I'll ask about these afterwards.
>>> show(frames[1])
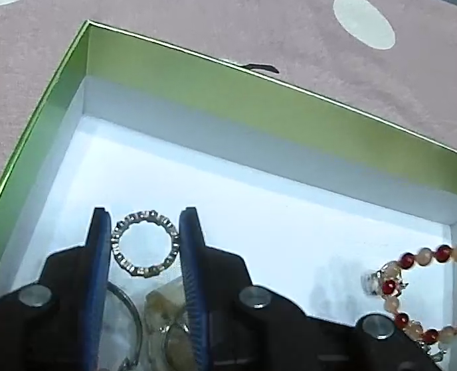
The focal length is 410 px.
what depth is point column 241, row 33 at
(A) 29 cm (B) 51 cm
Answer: A
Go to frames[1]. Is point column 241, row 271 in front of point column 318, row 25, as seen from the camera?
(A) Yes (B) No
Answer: A
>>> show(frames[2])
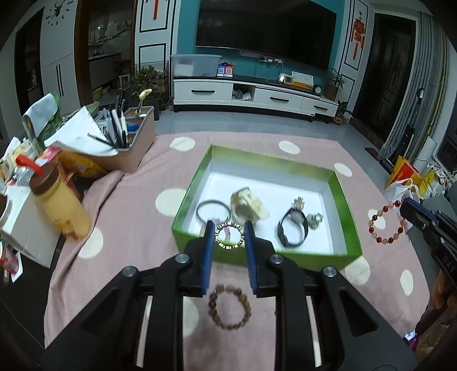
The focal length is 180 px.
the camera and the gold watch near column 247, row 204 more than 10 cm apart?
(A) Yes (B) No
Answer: A
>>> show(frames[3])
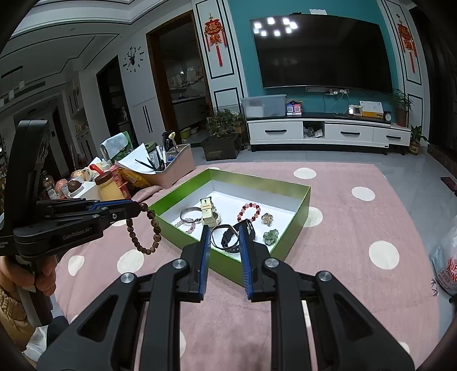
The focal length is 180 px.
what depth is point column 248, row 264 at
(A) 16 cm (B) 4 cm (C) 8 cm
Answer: C
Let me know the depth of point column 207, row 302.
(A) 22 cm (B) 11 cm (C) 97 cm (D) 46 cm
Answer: A
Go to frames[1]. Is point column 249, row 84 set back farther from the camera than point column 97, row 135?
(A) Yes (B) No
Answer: B
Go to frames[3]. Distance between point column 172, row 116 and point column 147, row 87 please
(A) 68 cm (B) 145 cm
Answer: A
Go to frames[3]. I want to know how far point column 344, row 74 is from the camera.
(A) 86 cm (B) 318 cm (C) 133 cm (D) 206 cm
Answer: C
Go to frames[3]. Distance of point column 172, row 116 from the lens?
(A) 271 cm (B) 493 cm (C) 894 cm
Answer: A
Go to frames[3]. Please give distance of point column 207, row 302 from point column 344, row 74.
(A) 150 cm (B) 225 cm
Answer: B
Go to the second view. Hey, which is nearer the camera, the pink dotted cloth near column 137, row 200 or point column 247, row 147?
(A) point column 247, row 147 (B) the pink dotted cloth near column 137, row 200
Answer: B
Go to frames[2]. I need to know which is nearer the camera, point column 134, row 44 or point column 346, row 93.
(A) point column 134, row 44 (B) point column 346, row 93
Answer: A
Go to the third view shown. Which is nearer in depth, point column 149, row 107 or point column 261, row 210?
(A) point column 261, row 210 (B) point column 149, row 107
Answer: A
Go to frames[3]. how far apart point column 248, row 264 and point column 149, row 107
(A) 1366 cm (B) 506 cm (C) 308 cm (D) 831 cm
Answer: C
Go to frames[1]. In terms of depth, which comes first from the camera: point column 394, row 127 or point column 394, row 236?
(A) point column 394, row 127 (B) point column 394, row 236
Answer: A
